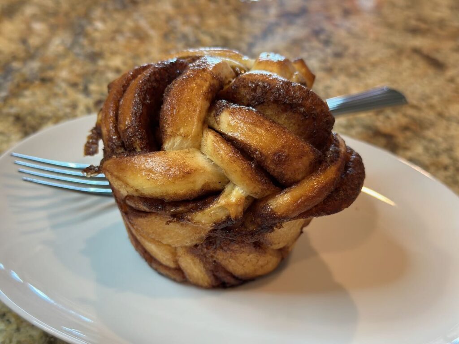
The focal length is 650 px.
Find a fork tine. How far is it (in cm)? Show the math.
Pixel: (56, 170)
Edge pixels: (14, 161), (104, 178)
Size in pixels = sqrt((104 - 14)^2 + (178 - 161)^2) = 92 px
Real size: about 3.9 cm
Distance from the camera = focal length * real size / size in pixels = 650 * 3.9 / 92 = 27.6 cm
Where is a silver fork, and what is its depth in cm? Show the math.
Pixel: (101, 183)
Edge pixels: (24, 180), (402, 95)
Size in pixels = sqrt((402 - 24)^2 + (180 - 95)^2) = 387 px
Real size: about 16.7 cm
Distance from the camera = focal length * real size / size in pixels = 650 * 16.7 / 387 = 28.0 cm
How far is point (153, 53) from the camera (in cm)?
43.4
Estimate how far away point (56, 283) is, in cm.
23.5
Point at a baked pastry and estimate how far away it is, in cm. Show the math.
Pixel: (220, 163)
Edge pixels: (87, 144), (362, 181)
Size in pixels = sqrt((362 - 87)^2 + (181 - 144)^2) = 277 px
Real size: about 9.6 cm
Distance from the camera = focal length * real size / size in pixels = 650 * 9.6 / 277 = 22.5 cm
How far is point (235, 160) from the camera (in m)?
0.216
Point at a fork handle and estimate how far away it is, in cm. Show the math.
Pixel: (365, 101)
Edge pixels: (328, 106), (403, 95)
Size in pixels = sqrt((403 - 328)^2 + (106 - 95)^2) = 76 px
Real size: about 3.8 cm
Distance from the camera = focal length * real size / size in pixels = 650 * 3.8 / 76 = 32.5 cm
